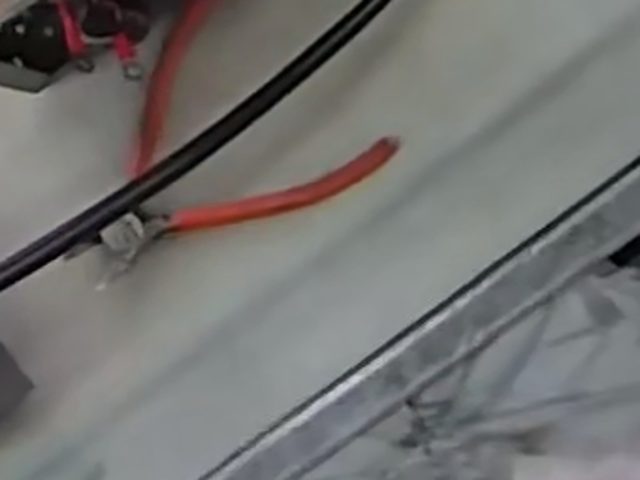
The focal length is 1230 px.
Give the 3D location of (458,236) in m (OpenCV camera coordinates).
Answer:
(0.060, -0.002, 0.542)

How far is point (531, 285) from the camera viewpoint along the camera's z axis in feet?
1.759

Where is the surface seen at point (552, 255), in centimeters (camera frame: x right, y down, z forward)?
(10.0, 0.6, 53.5)

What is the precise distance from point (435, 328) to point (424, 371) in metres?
0.020

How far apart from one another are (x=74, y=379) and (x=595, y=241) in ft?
0.792

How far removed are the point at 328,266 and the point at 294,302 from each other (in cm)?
2.3

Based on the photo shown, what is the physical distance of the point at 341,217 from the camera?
1.803 feet

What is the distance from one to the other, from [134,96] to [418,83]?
0.128 metres

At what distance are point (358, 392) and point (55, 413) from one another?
0.464 ft

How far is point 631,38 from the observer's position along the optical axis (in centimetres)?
52.5

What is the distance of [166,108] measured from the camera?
0.551 m

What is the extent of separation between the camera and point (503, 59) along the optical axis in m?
0.535

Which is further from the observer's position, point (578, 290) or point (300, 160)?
point (578, 290)

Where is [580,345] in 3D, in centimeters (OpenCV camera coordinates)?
(13.5, 5.5, 64.6)

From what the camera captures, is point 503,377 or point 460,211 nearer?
point 460,211

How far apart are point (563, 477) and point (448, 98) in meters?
0.175

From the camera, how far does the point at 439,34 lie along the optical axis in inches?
21.23

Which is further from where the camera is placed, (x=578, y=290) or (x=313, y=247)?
(x=578, y=290)

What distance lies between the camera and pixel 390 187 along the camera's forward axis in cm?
54.6

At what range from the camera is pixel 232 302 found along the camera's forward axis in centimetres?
56.1

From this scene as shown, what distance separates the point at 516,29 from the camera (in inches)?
20.98
